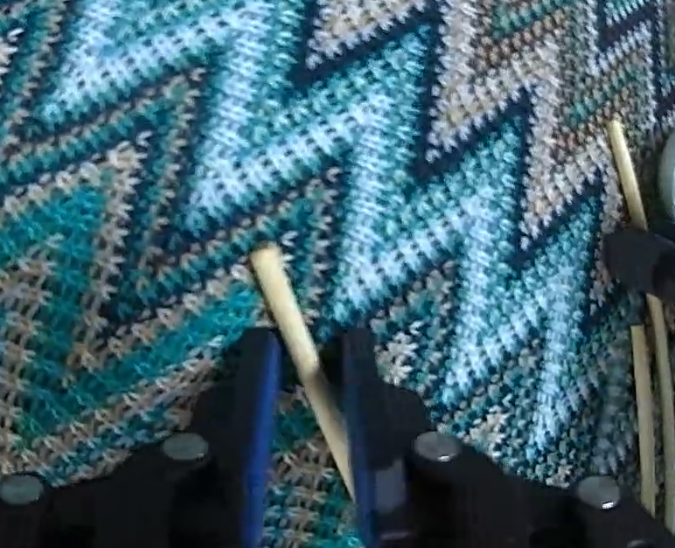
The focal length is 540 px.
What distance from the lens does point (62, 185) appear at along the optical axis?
101mm

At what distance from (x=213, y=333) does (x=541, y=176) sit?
4.14 inches

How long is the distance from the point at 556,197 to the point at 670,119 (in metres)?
0.083

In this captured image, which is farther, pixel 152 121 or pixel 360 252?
pixel 360 252

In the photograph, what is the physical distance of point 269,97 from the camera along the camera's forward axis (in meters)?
0.119

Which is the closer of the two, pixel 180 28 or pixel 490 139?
pixel 180 28

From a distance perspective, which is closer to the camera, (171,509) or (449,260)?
(171,509)

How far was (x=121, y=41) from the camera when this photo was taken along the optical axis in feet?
0.343

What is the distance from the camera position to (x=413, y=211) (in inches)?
5.31

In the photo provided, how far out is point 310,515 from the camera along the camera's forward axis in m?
0.129

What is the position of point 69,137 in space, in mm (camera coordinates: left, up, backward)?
(57, 28, -101)

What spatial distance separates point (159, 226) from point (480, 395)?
0.317 ft

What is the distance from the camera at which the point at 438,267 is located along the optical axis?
13.8cm

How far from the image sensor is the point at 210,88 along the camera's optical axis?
11.3 cm

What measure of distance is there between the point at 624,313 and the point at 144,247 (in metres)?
0.157

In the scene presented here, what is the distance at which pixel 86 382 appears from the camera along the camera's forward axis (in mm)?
106

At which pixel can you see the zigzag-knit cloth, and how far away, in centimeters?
(143, 51), 10.7 centimeters

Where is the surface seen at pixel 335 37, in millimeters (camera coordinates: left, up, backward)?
(0, 59, -125)

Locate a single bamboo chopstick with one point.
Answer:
[297, 323]
